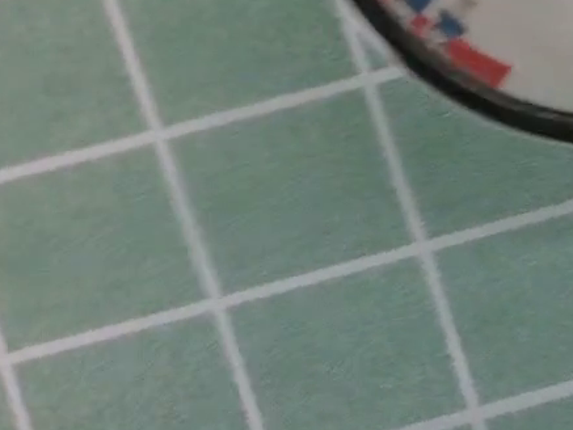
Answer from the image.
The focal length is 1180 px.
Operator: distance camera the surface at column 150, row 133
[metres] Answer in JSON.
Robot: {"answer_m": 0.275}
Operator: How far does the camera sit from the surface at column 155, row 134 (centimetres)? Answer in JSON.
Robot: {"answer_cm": 27.5}
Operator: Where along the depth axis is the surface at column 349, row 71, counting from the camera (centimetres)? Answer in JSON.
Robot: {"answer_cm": 27.0}
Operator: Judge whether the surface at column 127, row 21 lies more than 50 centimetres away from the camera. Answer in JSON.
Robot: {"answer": false}
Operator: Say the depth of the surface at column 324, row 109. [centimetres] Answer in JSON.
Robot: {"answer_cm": 27.1}
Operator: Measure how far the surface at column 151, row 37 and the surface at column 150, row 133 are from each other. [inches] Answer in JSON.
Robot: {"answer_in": 0.8}
